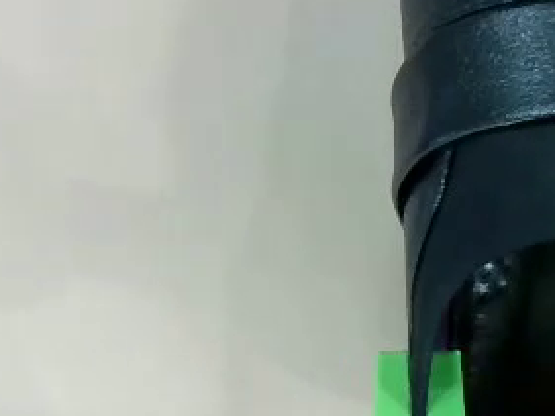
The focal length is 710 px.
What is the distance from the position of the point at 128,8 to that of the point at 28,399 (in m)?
0.181

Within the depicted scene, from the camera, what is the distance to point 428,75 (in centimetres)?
11.6

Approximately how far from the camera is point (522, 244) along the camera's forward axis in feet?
0.329

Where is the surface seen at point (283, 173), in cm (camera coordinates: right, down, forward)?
(0.2, -1.1, 22.2)

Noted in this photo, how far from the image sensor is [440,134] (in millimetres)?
111

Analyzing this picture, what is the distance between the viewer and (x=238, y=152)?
8.79 inches

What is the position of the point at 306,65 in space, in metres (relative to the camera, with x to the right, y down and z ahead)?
(0.008, -0.042, 0.206)

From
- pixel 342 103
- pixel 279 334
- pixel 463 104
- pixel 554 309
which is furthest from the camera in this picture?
pixel 279 334

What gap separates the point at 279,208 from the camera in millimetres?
227

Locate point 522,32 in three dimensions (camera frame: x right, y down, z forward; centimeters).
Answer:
(3.8, -2.8, 10.5)

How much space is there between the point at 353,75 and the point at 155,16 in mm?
65

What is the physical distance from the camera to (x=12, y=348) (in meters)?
0.290

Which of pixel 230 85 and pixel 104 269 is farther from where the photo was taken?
pixel 104 269

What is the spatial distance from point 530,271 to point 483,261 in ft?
0.130

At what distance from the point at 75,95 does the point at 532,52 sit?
16.9cm

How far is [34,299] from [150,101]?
103 millimetres

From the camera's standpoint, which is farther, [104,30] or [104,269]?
[104,269]

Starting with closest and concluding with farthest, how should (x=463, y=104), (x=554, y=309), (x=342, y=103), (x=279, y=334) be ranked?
(x=463, y=104) < (x=554, y=309) < (x=342, y=103) < (x=279, y=334)

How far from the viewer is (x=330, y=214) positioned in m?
0.223

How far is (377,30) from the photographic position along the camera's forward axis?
196 mm

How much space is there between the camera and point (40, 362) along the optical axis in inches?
11.33

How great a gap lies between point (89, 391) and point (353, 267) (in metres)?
0.132

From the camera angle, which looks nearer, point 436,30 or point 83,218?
point 436,30
